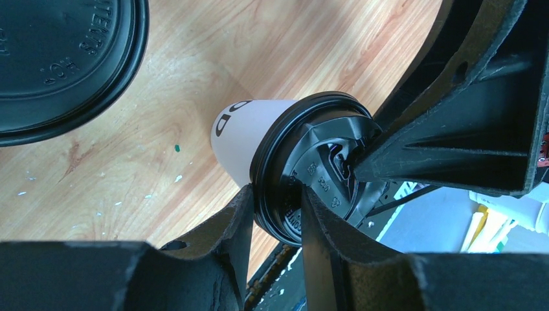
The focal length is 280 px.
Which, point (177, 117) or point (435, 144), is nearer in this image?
point (435, 144)

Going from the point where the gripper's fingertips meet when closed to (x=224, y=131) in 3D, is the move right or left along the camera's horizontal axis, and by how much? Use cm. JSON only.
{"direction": "left", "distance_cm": 3.9}

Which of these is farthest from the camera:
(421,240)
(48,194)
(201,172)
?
(421,240)

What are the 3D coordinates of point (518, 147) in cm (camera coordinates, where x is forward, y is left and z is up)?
(11.4, -9.8, 0.4)

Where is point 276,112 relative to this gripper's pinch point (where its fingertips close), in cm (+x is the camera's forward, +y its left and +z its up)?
(2.1, 0.0, 4.5)

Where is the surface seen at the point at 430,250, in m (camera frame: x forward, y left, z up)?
(0.522, -0.284, -0.173)

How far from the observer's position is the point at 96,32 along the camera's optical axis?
0.269 ft

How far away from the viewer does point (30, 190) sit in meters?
0.178

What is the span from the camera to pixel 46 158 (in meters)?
0.178

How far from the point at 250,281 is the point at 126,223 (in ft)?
0.514

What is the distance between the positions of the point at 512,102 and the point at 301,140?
0.086m

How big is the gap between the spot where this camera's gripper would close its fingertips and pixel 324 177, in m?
0.027

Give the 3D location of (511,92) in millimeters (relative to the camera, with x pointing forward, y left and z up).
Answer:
(107, -90, 25)

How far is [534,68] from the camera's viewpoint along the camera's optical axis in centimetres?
9.5

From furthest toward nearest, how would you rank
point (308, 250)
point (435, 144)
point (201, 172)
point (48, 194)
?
1. point (201, 172)
2. point (48, 194)
3. point (435, 144)
4. point (308, 250)

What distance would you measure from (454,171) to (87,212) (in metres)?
0.236

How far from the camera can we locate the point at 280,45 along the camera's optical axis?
24.4 centimetres

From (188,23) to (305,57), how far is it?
0.108 m

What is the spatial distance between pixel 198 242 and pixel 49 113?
58mm

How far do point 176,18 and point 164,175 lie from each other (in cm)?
11.6

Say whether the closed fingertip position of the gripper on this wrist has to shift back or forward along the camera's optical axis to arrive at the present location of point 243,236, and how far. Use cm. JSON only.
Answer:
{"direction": "back", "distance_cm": 6.3}

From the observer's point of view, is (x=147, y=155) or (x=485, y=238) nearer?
(x=147, y=155)

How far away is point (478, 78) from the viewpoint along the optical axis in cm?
10.0

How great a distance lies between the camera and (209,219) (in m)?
0.096

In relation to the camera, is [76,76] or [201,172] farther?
[201,172]

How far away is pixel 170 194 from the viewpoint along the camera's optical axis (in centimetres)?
22.8

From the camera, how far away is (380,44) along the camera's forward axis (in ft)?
1.015
